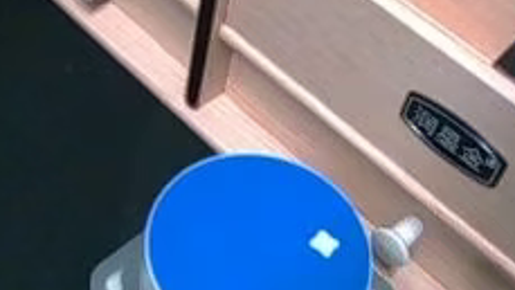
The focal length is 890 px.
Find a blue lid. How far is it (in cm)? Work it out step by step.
Location: (257, 248)
Opposite edges: (145, 256), (369, 256)
Apparent size = 369 − 145 = 224 px
True size ≈ 5.2 cm
Depth = focal length × true size ÷ apparent size = 890 × 5.2 ÷ 224 = 20.7 cm
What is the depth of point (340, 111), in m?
0.248
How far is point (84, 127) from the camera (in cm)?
29.2
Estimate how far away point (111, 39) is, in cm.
31.5
